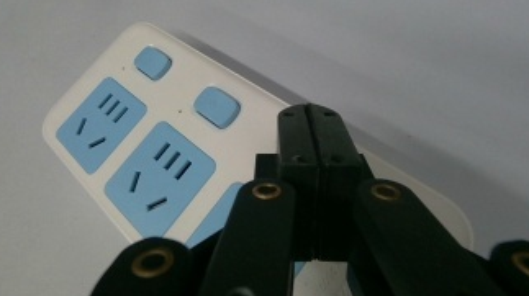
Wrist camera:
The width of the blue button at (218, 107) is 0.011 meters.
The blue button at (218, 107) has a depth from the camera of 0.130 meters.
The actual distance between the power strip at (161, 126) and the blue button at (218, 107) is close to 0.024 meters.
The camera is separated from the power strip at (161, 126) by 0.135 meters.
